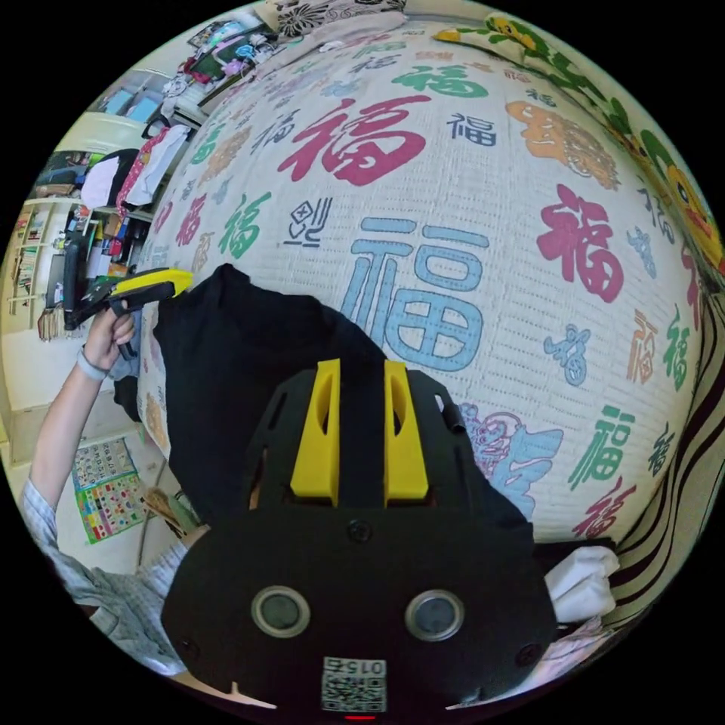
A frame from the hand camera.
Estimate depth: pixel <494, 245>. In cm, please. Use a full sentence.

In camera coordinates, pixel <494, 245> has a depth of 16.1 cm.

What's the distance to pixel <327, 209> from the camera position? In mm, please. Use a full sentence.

The range from the camera to pixel <327, 209> is 208 mm.

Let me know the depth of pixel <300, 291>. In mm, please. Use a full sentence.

The range from the camera to pixel <300, 291> is 229 mm.

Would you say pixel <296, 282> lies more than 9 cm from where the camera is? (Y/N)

Y

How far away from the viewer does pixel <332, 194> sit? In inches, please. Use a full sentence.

Along the camera's viewing axis, pixel <332, 194> is 8.0 in out.

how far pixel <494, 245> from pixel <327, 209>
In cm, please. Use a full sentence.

In the real scene, pixel <494, 245> and pixel <327, 209> are separated by 18.8 cm, point to point.

